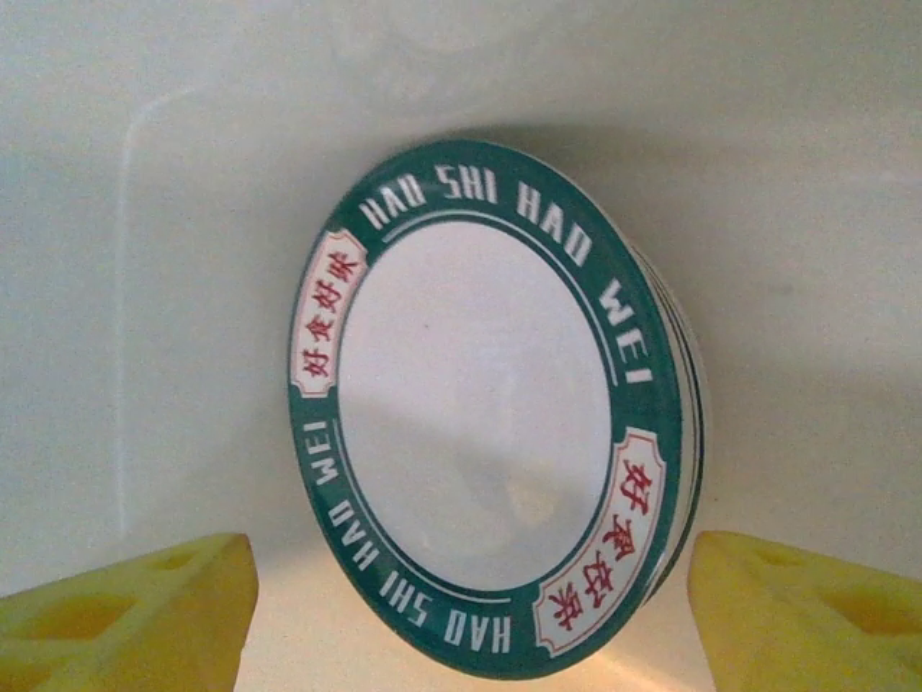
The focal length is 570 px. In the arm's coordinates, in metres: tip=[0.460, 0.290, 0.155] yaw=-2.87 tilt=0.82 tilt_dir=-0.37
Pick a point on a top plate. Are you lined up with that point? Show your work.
Top plate: pixel (474, 404)
Where the gripper would land if lowered vertically: (665, 475)
Gap right in the image ≈ -0.074 m
Gap up in the image ≈ 0.015 m
Image right, in the arm's axes = (cos(yaw), sin(yaw)) = (cos(-2.87), sin(-2.87)) = (-0.963, -0.268)
Image up, in the arm's axes = (-sin(yaw), cos(yaw)) = (0.268, -0.963)
Move = gap right × image right + gap up × image up = -0.074 × (-0.963, -0.268) + 0.015 × (0.268, -0.963) = (0.075, 0.005) m
Target = tip + move = (0.460, 0.290) + (0.075, 0.005) = (0.535, 0.295) m
Length of the move = √(0.075² + 0.005²) = 0.075 m
Lined up (within 0.02 m)? 0.075 ≥ 0.02, so no
